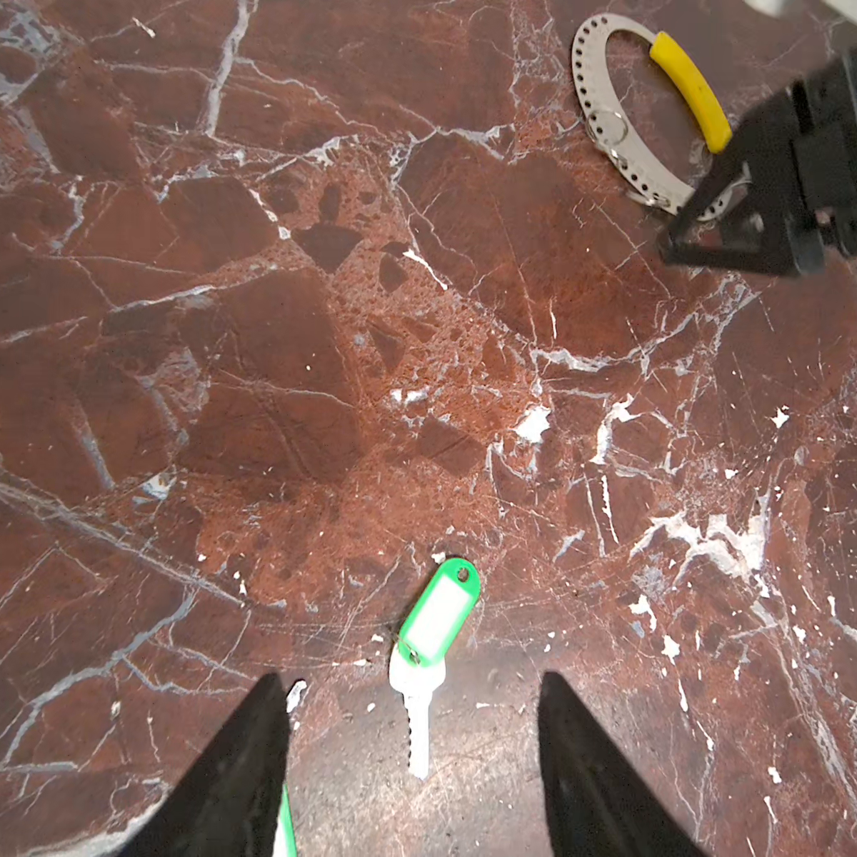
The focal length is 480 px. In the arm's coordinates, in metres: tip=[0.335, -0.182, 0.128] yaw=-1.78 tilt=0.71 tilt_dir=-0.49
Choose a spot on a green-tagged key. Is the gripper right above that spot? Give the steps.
Green-tagged key: pixel (448, 599)
Going straight down, the gripper lands at: (343, 613)
Offset right in the picture ≈ 0.046 m
Offset up in the picture ≈ 0.005 m
Picture right, in the arm's axes = (cos(yaw), sin(yaw)) = (cos(-1.78), sin(-1.78)) = (-0.208, -0.978)
Picture up, in the arm's axes = (-sin(yaw), cos(yaw)) = (0.978, -0.208)
Move = offset right * picture right + offset up * picture up = 0.046 * (-0.208, -0.978) + 0.005 * (0.978, -0.208) = (-0.005, -0.046) m
Target = tip + move = (0.335, -0.182) + (-0.005, -0.046) = (0.330, -0.228) m
Distance to move = sqrt((-0.005)^2 + (-0.046)^2) = 0.046 m
Lined up (within 0.02 m)? 0.046 >= 0.02, so no
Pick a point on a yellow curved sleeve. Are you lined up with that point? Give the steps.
Yellow curved sleeve: pixel (668, 55)
Going straight down, the gripper lands at: (343, 613)
Offset right in the picture ≈ 0.190 m
Offset up in the picture ≈ 0.299 m
Picture right, in the arm's axes = (cos(yaw), sin(yaw)) = (cos(-1.78), sin(-1.78)) = (-0.208, -0.978)
Picture up, in the arm's axes = (-sin(yaw), cos(yaw)) = (0.978, -0.208)
Move = offset right * picture right + offset up * picture up = 0.190 * (-0.208, -0.978) + 0.299 * (0.978, -0.208) = (0.253, -0.248) m
Target = tip + move = (0.335, -0.182) + (0.253, -0.248) = (0.588, -0.430) m
Distance to move = sqrt(0.253^2 + (-0.248)^2) = 0.354 m
Lined up (within 0.02 m)? 0.354 >= 0.02, so no
